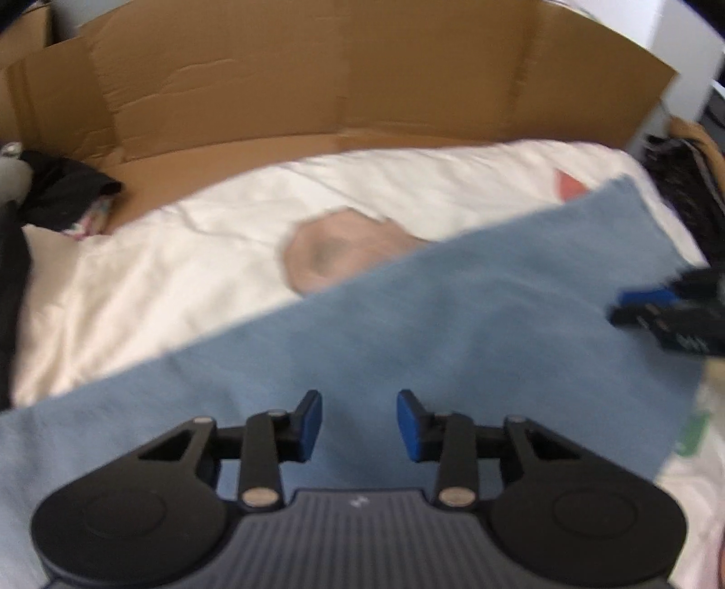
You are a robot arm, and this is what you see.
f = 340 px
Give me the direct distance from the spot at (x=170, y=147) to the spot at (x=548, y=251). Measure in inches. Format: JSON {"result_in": 18.1}
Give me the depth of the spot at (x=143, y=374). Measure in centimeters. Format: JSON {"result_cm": 16.3}
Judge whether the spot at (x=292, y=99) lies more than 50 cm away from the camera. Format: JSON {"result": false}
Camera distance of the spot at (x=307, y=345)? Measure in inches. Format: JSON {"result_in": 7.2}
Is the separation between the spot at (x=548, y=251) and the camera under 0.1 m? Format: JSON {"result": false}
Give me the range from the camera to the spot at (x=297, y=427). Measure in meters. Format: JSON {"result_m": 0.103}
